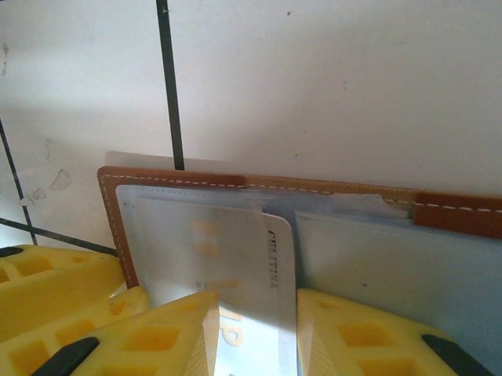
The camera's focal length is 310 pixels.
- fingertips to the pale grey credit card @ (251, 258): 1.5cm
